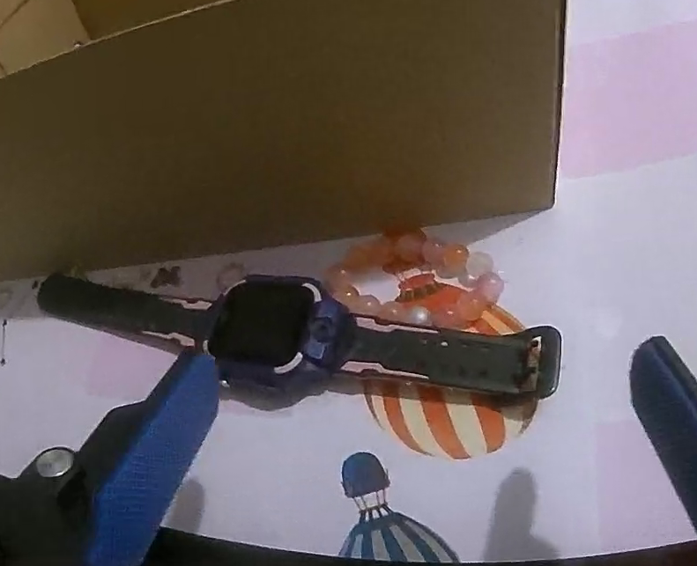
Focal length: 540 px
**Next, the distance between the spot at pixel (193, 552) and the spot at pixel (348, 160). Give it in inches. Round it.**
6 in

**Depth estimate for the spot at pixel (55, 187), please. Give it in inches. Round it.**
8 in

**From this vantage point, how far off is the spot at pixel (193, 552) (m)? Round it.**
0.17 m

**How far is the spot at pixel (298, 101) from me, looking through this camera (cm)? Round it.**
16 cm

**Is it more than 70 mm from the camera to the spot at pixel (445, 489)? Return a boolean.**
True

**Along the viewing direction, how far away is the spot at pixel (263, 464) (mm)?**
178 mm

